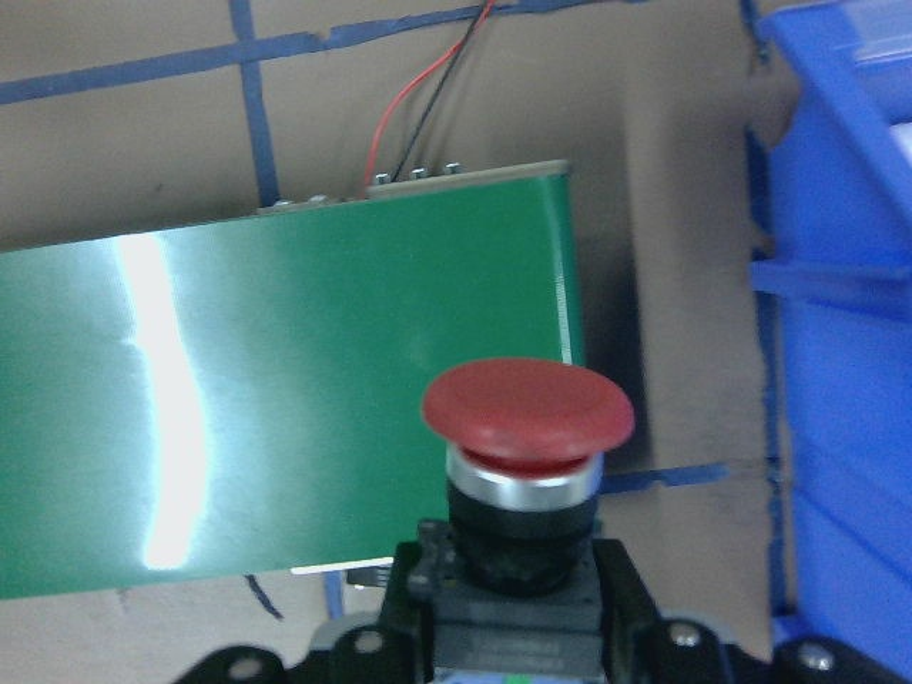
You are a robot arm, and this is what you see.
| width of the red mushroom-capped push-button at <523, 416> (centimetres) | 4.2 |
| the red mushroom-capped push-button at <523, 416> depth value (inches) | 4.9 |
